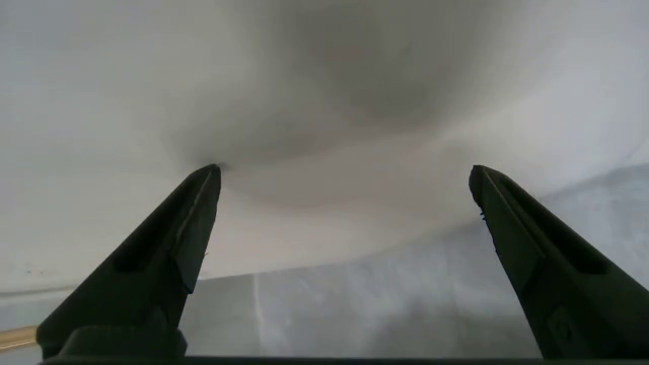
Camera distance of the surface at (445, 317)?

0.686 meters

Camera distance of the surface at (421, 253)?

0.721 meters

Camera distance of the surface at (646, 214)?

0.517 meters

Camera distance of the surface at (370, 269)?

0.792 meters

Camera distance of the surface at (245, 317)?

0.927 meters

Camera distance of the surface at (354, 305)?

0.813 meters

